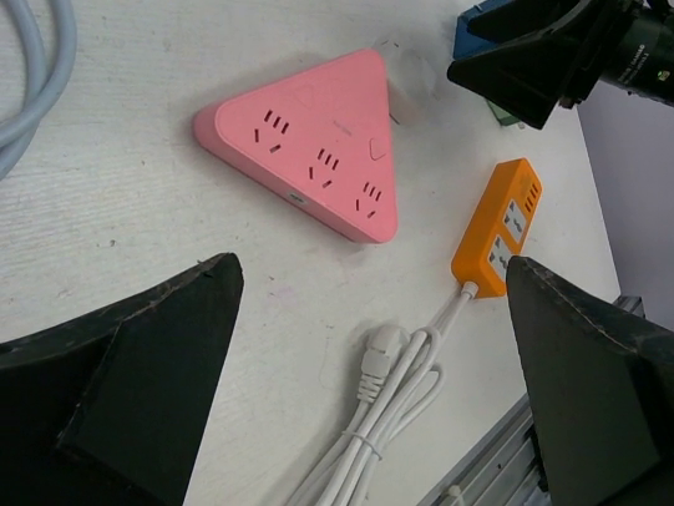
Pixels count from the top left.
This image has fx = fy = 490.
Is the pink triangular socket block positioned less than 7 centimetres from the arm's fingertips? No
